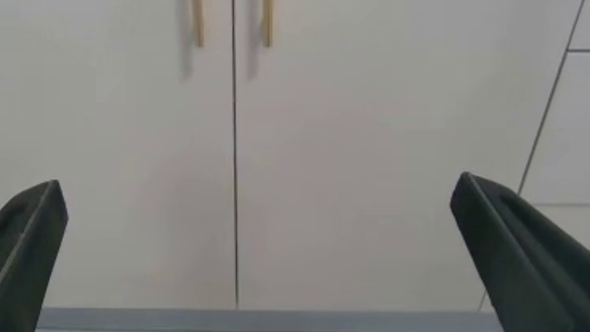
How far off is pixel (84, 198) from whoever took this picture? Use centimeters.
74.7 cm
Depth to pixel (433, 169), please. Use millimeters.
779 mm
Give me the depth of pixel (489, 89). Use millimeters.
723 mm
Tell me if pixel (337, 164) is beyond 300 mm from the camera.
yes
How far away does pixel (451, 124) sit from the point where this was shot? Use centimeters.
74.5 cm
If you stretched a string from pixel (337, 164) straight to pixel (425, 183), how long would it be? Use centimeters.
13.5 cm
